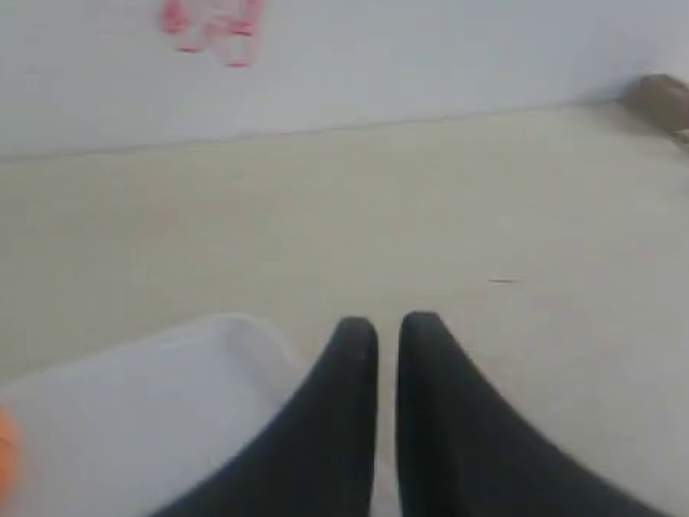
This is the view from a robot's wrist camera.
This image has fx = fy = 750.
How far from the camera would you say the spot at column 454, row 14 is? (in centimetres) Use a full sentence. The distance from the camera to the spot at column 454, row 14 is 71.7 centimetres.
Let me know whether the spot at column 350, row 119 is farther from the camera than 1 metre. no
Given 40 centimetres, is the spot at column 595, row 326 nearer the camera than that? no
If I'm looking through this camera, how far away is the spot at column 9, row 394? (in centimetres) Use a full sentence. The distance from the camera to the spot at column 9, row 394 is 43.8 centimetres.
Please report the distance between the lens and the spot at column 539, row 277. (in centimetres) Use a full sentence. The distance between the lens and the spot at column 539, row 277 is 63.2 centimetres.
